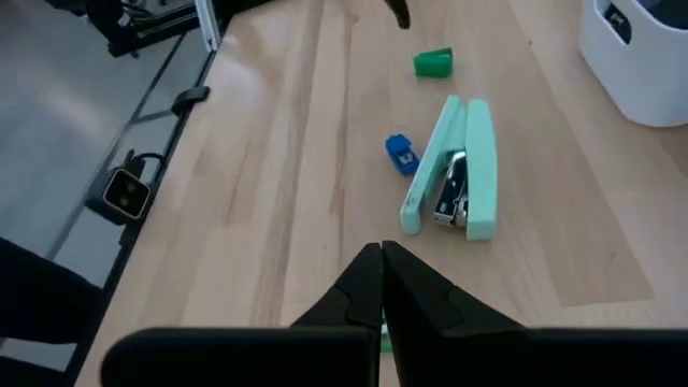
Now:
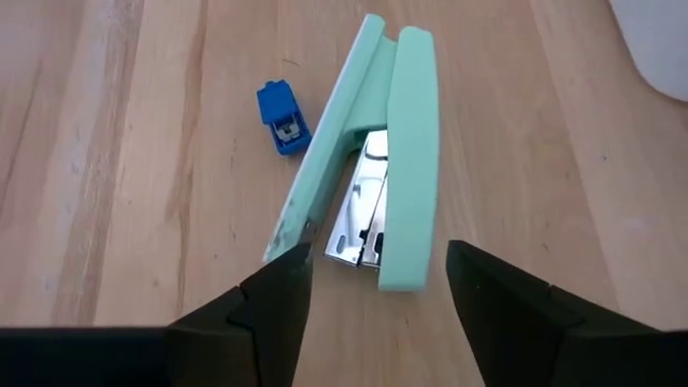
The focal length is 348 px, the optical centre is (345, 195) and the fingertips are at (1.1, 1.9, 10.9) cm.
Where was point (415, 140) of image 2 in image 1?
[482, 153]
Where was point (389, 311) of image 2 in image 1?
[474, 253]
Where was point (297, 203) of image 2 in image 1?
[418, 184]
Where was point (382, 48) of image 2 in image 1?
[458, 111]
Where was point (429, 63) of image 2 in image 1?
[487, 115]
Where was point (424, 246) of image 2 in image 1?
[493, 202]
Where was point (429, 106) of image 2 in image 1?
[489, 136]
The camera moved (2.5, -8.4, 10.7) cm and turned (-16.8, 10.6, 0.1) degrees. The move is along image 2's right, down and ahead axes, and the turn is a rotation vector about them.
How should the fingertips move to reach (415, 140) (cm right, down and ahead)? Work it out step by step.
In image 1: (482, 153)
Lens distortion: small
Without the rotation = (482, 153) rotated by (16.8, -10.6, -0.1) degrees = (419, 48)
Parallax in y = 48 - 140 = -92 px
Pixels from centre = 48 - 195 = -147 px
Depth = (focal length * move down - pixels from centre * move ahead) / parallax = (348 * (-8.4) - (-147) * 10.7) / (-92) = (-2923.2 - (-1572.9)) / (-92) = -1350.3 / (-92) = 14.7 cm
Right of the camera = (x - centre x) * depth / focal length = (415 - 345) * 14.7 / 348 = 3.0 cm
Down from the camera = (y - centre y) * depth / focal length = (140 - 195) * 14.7 / 348 = -2.3 cm
Offset = (right, down, depth) - fingertips = (3.0, -2.3, 14.7) - (1.1, 1.9, 10.9) = (1.9, -4.2, 3.8) cm
Between the fingers? no
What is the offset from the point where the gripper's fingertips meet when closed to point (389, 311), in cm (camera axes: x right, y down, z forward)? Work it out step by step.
In image 1: (474, 253)
Lens distortion: small
Without the rotation = (474, 253) rotated by (16.8, -10.6, -0.1) degrees = (404, 149)
Parallax in y = 149 - 311 = -162 px
Pixels from centre = 149 - 195 = -46 px
Depth = (focal length * move down - pixels from centre * move ahead) / parallax = (348 * (-8.4) - (-46) * 10.7) / (-162) = (-2923.2 - (-492.2)) / (-162) = -2431 / (-162) = 15.0 cm
Right of the camera = (x - centre x) * depth / focal length = (389 - 345) * 15.0 / 348 = 1.9 cm
Down from the camera = (y - centre y) * depth / focal length = (311 - 195) * 15.0 / 348 = 5.0 cm
Offset = (right, down, depth) - fingertips = (1.9, 5.0, 15.0) - (1.1, 1.9, 10.9) = (0.8, 3.1, 4.1) cm
Between the fingers? no
